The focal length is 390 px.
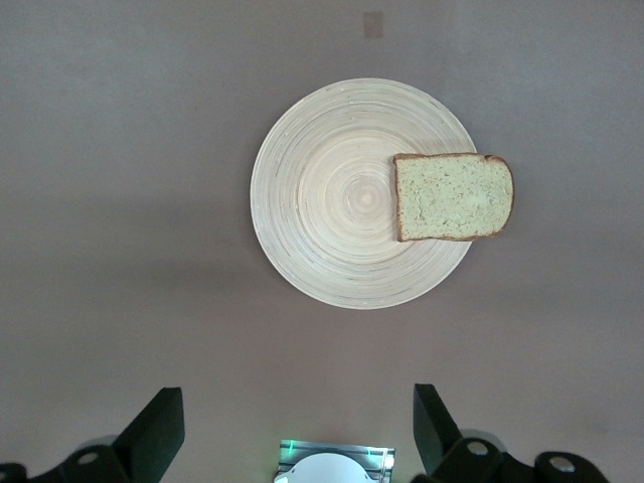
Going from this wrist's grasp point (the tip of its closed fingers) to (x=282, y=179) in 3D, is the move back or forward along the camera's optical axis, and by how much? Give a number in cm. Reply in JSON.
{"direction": "forward", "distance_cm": 35.5}

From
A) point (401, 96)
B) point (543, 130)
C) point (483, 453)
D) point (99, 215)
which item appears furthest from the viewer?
point (99, 215)

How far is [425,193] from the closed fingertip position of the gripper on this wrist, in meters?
0.388

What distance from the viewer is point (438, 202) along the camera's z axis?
0.500 m

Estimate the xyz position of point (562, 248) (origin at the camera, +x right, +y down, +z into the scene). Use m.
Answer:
(0.342, 0.003, 0.557)

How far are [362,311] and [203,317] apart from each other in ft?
0.809

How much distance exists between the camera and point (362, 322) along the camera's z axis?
601mm

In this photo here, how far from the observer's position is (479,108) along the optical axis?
513 mm

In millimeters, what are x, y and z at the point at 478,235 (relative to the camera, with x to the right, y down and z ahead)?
(195, -13, 495)

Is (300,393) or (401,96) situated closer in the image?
(401,96)

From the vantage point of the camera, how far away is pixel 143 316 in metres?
0.608

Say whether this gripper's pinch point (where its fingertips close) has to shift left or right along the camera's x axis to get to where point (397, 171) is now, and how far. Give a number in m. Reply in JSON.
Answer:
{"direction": "right", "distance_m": 0.105}

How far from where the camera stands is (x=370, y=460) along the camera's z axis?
2.192 ft

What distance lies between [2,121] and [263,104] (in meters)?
0.363

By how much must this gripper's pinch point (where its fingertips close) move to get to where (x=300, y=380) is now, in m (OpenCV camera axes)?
(-0.030, 0.156, 0.466)

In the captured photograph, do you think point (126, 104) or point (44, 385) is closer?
point (126, 104)

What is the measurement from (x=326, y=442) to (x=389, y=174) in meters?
0.459

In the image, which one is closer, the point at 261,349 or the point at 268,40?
the point at 268,40

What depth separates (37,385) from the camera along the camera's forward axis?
64.7 cm

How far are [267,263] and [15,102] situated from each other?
15.98 inches

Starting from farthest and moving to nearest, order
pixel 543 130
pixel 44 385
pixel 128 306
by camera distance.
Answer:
pixel 44 385 > pixel 128 306 > pixel 543 130

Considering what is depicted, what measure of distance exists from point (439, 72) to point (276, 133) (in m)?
0.226

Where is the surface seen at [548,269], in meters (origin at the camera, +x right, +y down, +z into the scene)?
(0.327, 0.034, 0.566)

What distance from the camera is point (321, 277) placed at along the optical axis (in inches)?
21.67

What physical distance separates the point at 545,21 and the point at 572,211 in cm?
25.0

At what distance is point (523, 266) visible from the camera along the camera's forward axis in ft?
1.859

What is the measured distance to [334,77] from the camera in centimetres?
51.0
